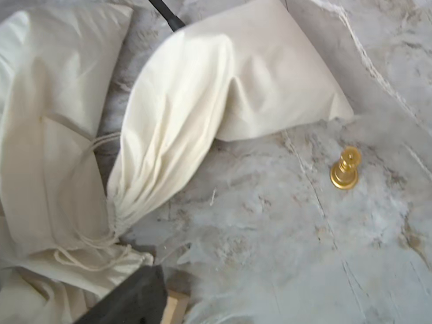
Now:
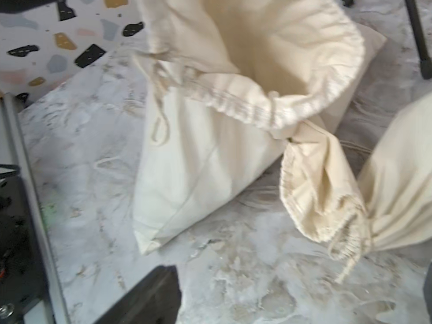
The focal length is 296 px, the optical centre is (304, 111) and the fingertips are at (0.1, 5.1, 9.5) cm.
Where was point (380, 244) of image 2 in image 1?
[147, 207]
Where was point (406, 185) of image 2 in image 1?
[149, 144]
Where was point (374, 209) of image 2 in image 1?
[128, 180]
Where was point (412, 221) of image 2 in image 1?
[161, 173]
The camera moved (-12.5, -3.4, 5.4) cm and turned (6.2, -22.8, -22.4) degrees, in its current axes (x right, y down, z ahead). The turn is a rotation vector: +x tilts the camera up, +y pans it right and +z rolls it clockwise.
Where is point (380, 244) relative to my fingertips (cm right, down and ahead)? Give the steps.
Same point in image 1: (147, 207)
Lens distortion: small
Without the rotation = (147, 207) rotated by (-6.2, 22.8, 22.4) degrees = (246, 188)
Parallax in x = 246 - 380 = -134 px
Pixels from centre = 246 - 304 = -58 px
Depth = (focal length * move right - pixels from centre * move ahead) / parallax = (296 * (-12.5) - (-58) * 5.4) / (-134) = (-3700 - (-313.2)) / (-134) = -3386.8 / (-134) = 25.3 cm
Right of the camera: about 6.5 cm
Down from the camera: about 10.6 cm
From the fingertips = (right, down, depth) - fingertips = (6.5, 10.6, 25.3) - (0.1, 5.1, 9.5) = (6.4, 5.5, 15.8) cm
Between the fingers? no
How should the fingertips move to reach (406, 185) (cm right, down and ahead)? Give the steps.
Same point in image 1: (149, 144)
Lens distortion: small
Without the rotation = (149, 144) rotated by (-6.2, 22.8, 22.4) degrees = (269, 137)
Parallax in x = 269 - 406 = -137 px
Pixels from centre = 269 - 304 = -35 px
Depth = (focal length * move right - pixels from centre * move ahead) / parallax = (296 * (-12.5) - (-35) * 5.4) / (-137) = (-3700 - (-189)) / (-137) = -3511 / (-137) = 25.6 cm
Right of the camera: about 8.8 cm
Down from the camera: about 6.0 cm
From the fingertips = (right, down, depth) - fingertips = (8.8, 6.0, 25.6) - (0.1, 5.1, 9.5) = (8.7, 0.9, 16.1) cm
Between the fingers? no
